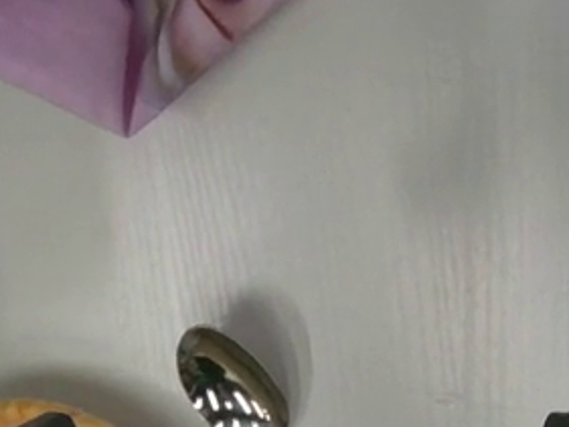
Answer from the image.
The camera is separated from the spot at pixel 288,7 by 26.4 centimeters.
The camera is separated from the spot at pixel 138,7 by 27.3 centimeters.
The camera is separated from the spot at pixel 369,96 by 26.3 centimeters.
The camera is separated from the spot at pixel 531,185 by 24.9 centimeters.
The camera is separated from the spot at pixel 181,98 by 28.8 centimeters.
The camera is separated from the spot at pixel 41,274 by 33.1 centimeters.
